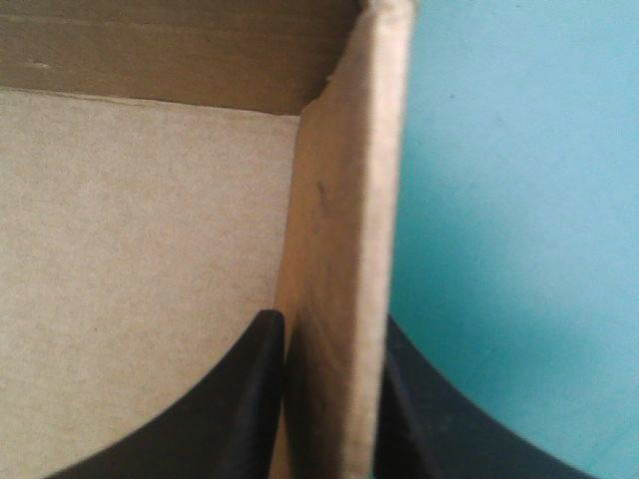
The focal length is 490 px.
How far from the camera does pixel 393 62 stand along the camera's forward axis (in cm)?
7.2

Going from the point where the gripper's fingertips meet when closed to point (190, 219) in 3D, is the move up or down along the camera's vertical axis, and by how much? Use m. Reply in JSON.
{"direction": "up", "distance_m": 0.031}

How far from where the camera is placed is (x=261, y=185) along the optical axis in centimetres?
14.9

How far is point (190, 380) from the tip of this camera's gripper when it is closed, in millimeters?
58

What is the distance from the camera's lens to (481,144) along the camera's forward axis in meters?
0.150

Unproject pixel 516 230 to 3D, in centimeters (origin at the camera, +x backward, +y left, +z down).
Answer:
(-14.9, -5.9, 0.4)

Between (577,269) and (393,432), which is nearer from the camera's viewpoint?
(393,432)

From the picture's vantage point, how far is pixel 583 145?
14.4cm

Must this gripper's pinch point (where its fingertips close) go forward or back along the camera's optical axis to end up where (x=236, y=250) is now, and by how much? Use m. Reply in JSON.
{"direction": "forward", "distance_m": 0.029}

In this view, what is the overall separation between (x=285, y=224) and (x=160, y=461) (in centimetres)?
9.3

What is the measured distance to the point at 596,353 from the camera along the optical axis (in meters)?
0.145

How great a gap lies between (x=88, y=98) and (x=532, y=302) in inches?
5.85

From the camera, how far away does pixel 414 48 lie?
6.09 inches

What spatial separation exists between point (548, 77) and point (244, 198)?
0.318ft

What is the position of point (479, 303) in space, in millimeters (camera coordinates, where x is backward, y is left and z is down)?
(-152, -49, 27)

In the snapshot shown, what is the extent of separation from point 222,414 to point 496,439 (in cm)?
4.0

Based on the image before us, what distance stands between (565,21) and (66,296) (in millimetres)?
174

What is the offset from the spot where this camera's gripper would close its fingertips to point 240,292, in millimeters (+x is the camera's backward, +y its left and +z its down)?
(-30, 26, -8)

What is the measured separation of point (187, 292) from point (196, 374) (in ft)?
0.086

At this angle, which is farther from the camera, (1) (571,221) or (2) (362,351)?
(1) (571,221)

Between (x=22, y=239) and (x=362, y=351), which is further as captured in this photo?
(x=22, y=239)

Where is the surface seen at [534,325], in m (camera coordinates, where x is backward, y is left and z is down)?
(-0.148, -0.065, 0.033)

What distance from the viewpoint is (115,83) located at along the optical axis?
137 millimetres

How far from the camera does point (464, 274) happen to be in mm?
153

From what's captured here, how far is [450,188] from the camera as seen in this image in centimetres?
15.3
